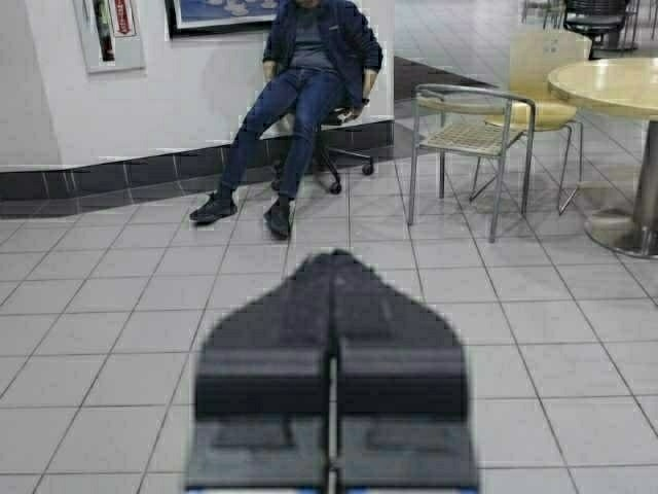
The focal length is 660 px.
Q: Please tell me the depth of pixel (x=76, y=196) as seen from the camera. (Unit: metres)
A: 3.373 metres
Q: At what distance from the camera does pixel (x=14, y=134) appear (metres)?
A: 3.228 metres
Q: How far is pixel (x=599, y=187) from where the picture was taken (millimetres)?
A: 3291 millimetres
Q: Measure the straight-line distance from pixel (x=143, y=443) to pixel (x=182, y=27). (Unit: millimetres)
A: 2163 millimetres
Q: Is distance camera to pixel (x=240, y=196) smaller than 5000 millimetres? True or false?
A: True
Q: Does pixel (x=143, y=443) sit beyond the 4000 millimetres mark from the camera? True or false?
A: False
